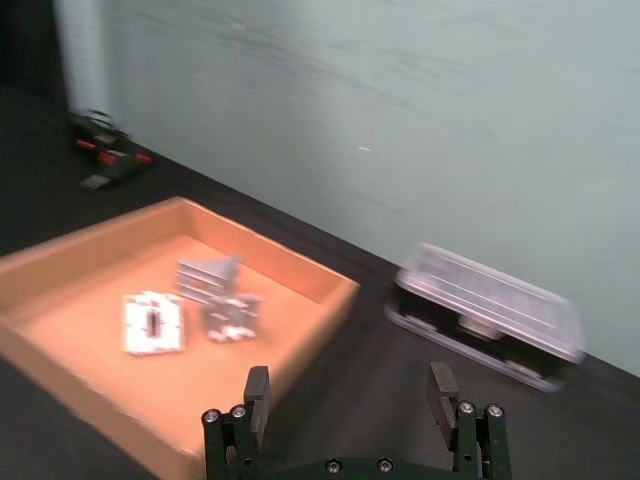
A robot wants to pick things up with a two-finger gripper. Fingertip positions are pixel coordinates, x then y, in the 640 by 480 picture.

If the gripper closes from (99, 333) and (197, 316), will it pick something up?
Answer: Yes

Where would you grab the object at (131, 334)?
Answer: [[115, 330], [188, 329]]

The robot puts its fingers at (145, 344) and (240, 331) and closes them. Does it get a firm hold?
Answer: No

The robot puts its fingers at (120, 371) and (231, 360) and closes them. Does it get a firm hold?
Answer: No

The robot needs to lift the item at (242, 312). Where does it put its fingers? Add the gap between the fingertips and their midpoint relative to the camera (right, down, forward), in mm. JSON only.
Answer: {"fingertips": [[185, 333], [271, 322]], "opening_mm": 67, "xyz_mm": [-68, 67, 302]}

